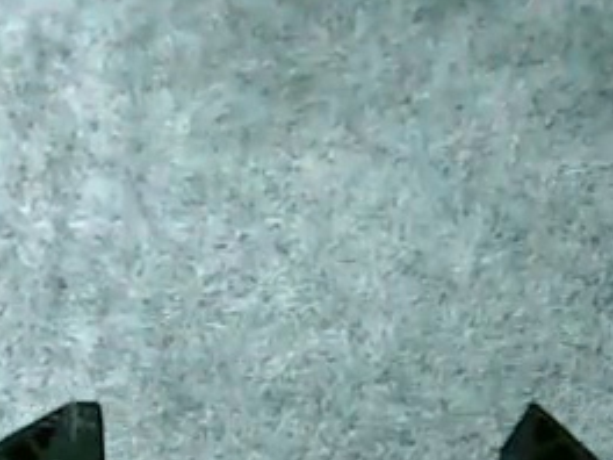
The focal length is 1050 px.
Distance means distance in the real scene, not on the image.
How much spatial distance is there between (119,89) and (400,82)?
0.135 feet

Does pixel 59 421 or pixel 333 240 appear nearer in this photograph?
pixel 59 421

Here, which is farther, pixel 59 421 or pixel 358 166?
pixel 358 166

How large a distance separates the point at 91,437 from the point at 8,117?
5.3cm

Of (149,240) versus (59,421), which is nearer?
(59,421)

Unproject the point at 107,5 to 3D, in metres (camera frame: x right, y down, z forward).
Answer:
(-0.027, -0.031, 0.146)

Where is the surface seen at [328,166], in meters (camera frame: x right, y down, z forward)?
(0.003, -0.010, 0.164)

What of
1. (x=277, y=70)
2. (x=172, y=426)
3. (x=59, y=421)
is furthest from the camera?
(x=172, y=426)

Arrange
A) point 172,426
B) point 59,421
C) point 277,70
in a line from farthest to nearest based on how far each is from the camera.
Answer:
1. point 172,426
2. point 277,70
3. point 59,421

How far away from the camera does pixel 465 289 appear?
0.179 m

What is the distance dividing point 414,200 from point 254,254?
0.086 feet

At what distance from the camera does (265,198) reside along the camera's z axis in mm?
165

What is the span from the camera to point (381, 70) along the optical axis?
0.518 feet

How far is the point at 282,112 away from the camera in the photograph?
0.158 metres

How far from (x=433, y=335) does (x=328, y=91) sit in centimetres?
4.9

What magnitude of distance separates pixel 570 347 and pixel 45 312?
0.089 m

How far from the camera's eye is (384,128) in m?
0.162

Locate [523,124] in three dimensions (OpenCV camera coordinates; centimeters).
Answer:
(3.2, -1.6, 16.6)

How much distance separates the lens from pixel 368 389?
0.611 ft

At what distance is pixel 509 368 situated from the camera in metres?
0.189

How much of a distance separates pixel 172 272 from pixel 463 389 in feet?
0.185

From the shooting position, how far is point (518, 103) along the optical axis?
164mm

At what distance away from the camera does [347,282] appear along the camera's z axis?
17.5 centimetres
